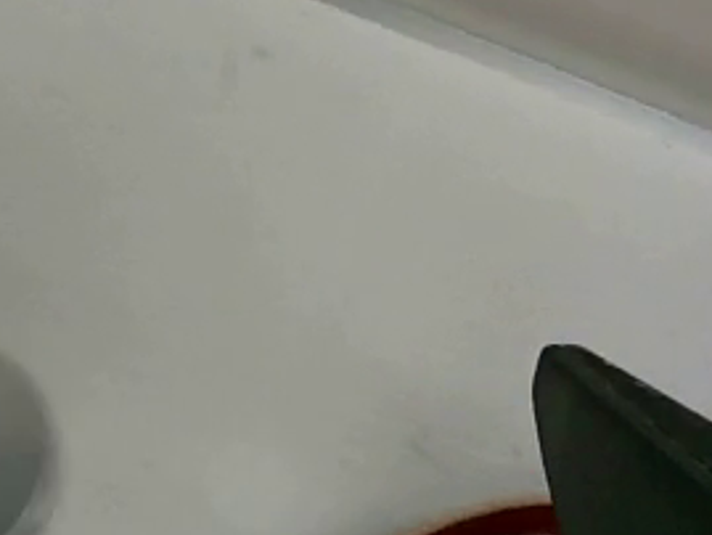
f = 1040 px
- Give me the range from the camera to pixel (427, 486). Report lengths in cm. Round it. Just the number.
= 42
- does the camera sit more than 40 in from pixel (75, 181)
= No
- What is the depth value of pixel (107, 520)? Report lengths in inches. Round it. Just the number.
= 15
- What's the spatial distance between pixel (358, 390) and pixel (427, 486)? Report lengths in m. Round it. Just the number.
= 0.05
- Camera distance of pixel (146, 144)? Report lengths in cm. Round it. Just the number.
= 45
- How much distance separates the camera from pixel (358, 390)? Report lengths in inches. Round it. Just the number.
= 17
